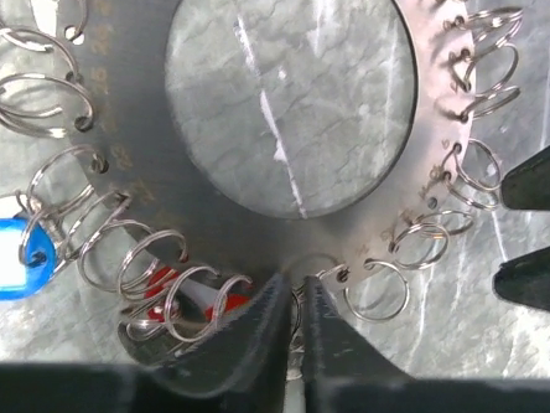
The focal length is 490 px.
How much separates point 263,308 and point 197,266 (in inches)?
1.75

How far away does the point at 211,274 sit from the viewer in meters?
0.15

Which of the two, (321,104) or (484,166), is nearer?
(321,104)

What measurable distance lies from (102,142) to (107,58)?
0.02 m

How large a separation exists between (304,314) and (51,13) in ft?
0.33

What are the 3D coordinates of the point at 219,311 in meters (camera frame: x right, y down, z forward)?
(-0.017, 0.033, 0.152)

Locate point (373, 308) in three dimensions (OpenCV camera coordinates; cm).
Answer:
(3.7, 3.8, 17.9)

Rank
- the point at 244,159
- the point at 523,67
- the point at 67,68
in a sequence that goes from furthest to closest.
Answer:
1. the point at 523,67
2. the point at 244,159
3. the point at 67,68

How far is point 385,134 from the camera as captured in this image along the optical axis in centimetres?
17.0

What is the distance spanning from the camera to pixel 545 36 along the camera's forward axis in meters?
0.19

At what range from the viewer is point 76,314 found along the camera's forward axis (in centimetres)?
14.3

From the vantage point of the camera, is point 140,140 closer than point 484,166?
Yes

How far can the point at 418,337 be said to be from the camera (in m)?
0.19

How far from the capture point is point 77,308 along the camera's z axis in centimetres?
14.3

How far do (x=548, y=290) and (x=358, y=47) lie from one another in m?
0.10

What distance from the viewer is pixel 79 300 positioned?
0.14 meters

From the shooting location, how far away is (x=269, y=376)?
3.17 inches

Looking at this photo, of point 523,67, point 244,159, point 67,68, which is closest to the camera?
point 67,68

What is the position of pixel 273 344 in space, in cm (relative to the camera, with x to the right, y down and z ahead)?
(0.0, 2.6, 9.2)

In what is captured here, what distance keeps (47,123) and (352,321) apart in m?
0.12

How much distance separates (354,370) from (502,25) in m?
0.16

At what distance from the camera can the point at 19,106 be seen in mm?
131
